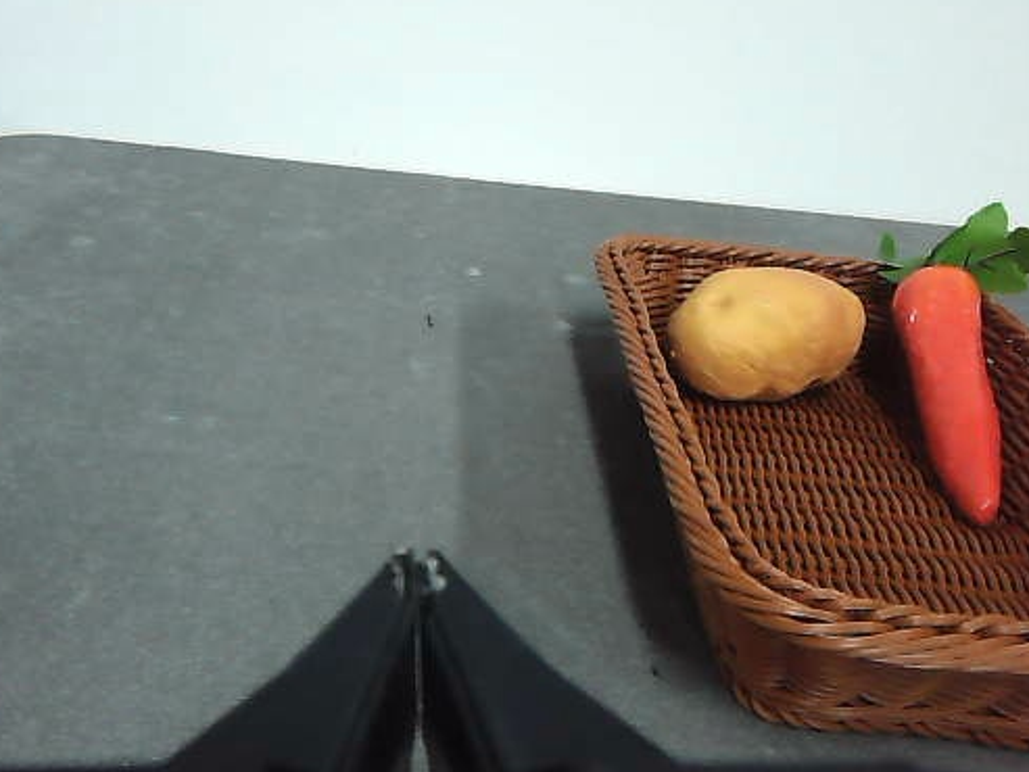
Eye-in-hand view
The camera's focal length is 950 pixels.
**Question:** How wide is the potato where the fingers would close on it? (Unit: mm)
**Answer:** Something like 61 millimetres.

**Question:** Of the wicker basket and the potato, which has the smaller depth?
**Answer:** The wicker basket is nearer.

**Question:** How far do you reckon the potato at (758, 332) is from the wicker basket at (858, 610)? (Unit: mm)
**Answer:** Around 198 millimetres, point to point.

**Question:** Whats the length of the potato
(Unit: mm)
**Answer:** It's 90 millimetres long.

